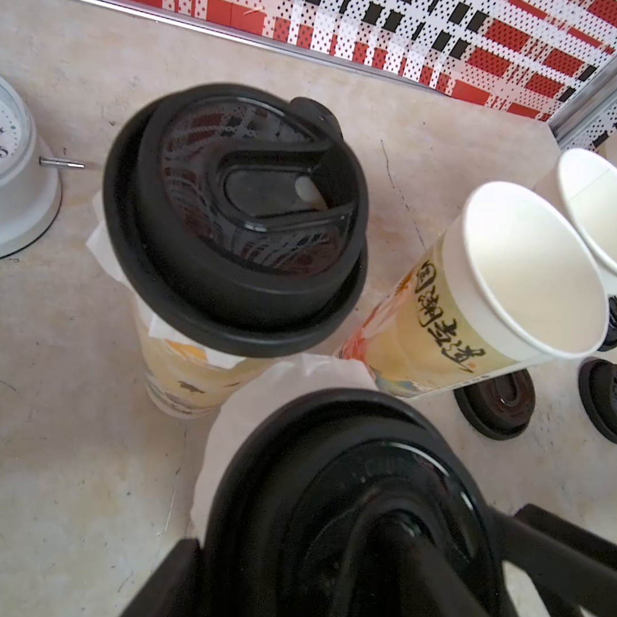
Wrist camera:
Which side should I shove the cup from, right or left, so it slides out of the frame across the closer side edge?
left
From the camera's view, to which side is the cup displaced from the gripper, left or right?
right
